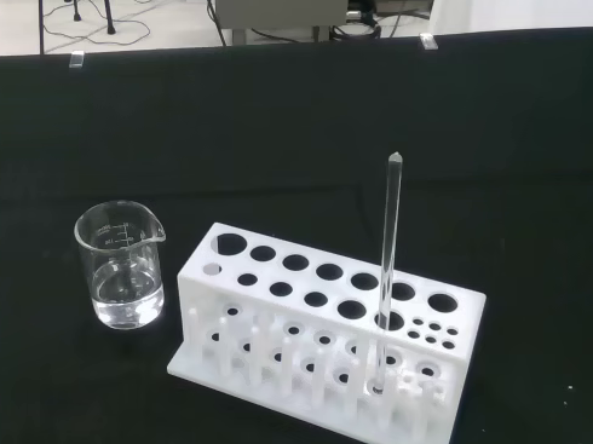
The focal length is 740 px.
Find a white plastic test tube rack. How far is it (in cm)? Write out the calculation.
Location: (280, 330)
Opposite edges: (181, 306), (463, 381)
Apparent span = sqrt((463 - 181)^2 + (381 - 306)^2) = 292 px
Physical span: about 22.4 cm
Distance from the camera = focal length * physical span / apparent span = 740 * 22.4 / 292 = 56.8 cm
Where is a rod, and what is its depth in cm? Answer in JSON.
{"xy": [396, 161], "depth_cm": 42.6}
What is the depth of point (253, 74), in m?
1.00
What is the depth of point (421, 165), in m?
0.83
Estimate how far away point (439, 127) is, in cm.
89.1
